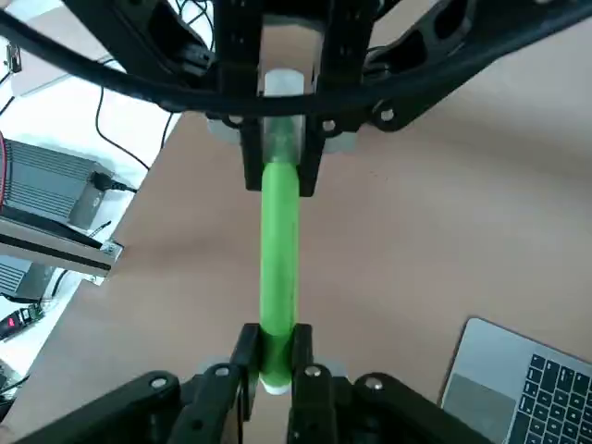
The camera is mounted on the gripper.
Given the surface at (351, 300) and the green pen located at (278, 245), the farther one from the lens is the surface at (351, 300).
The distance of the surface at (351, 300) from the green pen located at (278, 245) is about 0.442 m.
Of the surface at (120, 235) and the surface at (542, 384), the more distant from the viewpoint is the surface at (120, 235).
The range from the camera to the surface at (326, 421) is 0.080 m.
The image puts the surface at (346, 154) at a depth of 0.621 m.
